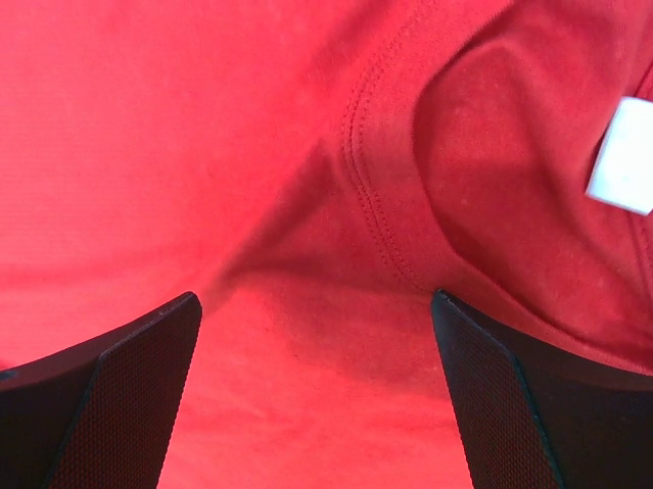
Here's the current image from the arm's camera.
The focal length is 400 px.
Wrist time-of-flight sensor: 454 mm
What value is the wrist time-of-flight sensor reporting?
The wrist time-of-flight sensor reports 454 mm.

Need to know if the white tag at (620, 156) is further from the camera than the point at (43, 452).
yes

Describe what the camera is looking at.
Two dark gripper fingers are over a rumpled red garment with a stitched neckline and a white tag inside it.

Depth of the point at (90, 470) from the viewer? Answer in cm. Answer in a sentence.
In this image, the depth of the point at (90, 470) is roughly 8.2 centimeters.

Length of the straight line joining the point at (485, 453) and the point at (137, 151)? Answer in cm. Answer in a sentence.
The straight-line distance between the point at (485, 453) and the point at (137, 151) is 16.4 centimeters.

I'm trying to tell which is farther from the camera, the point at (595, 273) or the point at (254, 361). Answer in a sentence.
Between the point at (595, 273) and the point at (254, 361), the one lying at greater depth is the point at (254, 361).

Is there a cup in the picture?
No, there is no cup in the picture.

